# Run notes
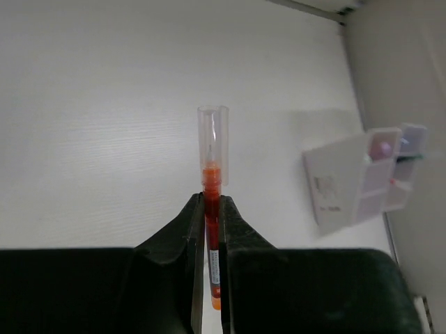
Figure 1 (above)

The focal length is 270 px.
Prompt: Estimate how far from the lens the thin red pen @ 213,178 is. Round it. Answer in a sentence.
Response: The range from the camera to the thin red pen @ 213,178 is 13 cm.

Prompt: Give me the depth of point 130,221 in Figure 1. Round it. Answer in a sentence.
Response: Along the camera's viewing axis, point 130,221 in Figure 1 is 33 cm out.

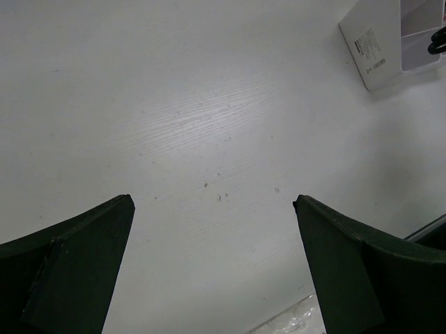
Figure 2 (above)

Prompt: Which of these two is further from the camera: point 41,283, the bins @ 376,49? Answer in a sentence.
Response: Between point 41,283 and the bins @ 376,49, the one lying at greater depth is the bins @ 376,49.

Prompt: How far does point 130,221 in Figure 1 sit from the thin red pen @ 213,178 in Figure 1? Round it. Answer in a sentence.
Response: The real-world distance between the thin red pen @ 213,178 in Figure 1 and point 130,221 in Figure 1 is approximately 23 cm.

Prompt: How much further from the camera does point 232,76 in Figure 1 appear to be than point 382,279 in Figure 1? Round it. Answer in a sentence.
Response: The difference in camera distance, point 232,76 in Figure 1 minus point 382,279 in Figure 1, is 43 cm.

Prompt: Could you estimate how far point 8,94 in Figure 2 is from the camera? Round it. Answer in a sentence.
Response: Along the camera's viewing axis, point 8,94 in Figure 2 is 34 cm out.

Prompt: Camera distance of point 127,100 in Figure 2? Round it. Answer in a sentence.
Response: Point 127,100 in Figure 2 is at a depth of 38 cm.

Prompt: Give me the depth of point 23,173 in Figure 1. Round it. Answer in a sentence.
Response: The distance between the lens and point 23,173 in Figure 1 is 28 cm.

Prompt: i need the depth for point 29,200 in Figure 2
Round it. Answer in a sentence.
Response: Point 29,200 in Figure 2 has a depth from the camera of 33 cm.

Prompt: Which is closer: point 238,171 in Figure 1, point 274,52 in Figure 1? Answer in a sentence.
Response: Of point 274,52 in Figure 1 and point 238,171 in Figure 1, the one nearer the lens is point 238,171 in Figure 1.

